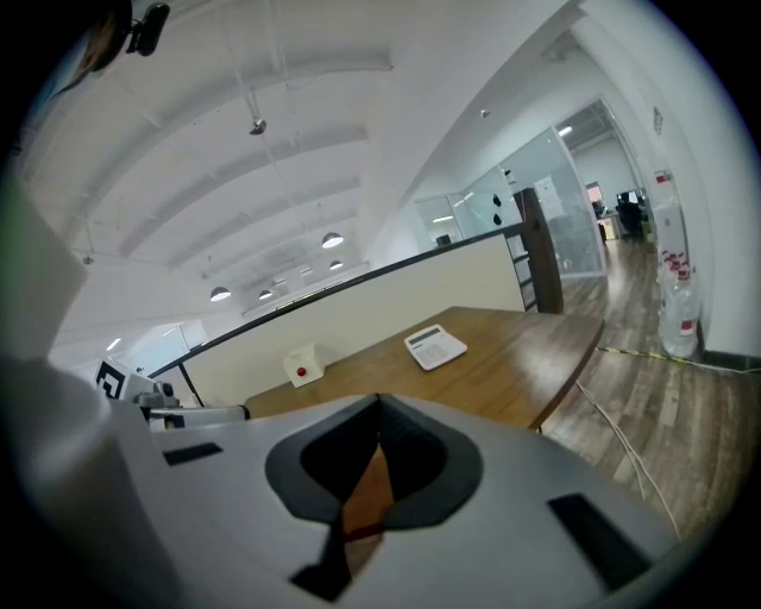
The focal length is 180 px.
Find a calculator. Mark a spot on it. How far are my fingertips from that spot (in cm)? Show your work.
Where the fingertips would meet: pixel (371, 388), depth ≈ 10.7 cm
Calculator: pixel (435, 345), depth ≈ 45.3 cm
Forward = object depth − fingertip depth = 45.3 − 10.7 = 34.6 cm
Right of the fingertips ≈ 14.6 cm
Down from the fingertips ≈ 5.6 cm
Distance = √(forward² + right² + down²) = √(34.6² + 14.6² + 5.6²) = 38.0 cm
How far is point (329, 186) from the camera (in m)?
3.17
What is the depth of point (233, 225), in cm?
285.9
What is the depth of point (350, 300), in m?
0.70
